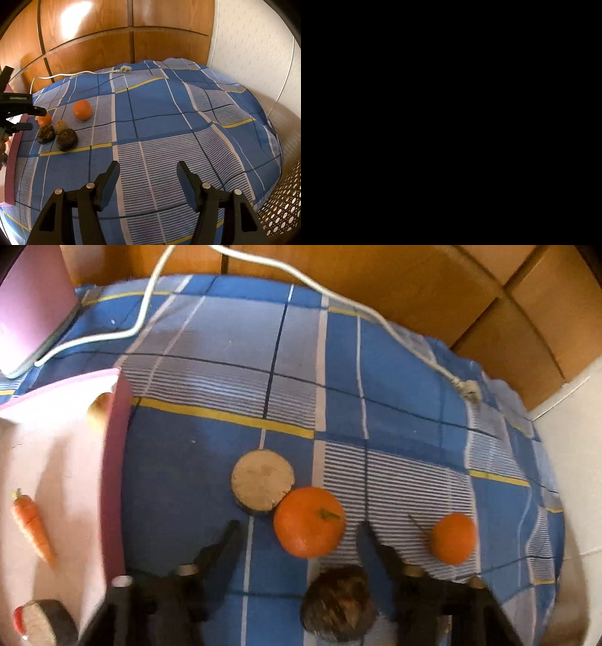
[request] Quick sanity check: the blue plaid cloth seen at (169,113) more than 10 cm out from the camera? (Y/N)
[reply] Y
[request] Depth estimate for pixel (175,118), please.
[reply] 21.0 cm
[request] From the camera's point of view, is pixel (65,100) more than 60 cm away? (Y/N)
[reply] N
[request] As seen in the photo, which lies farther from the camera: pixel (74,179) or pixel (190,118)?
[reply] pixel (190,118)
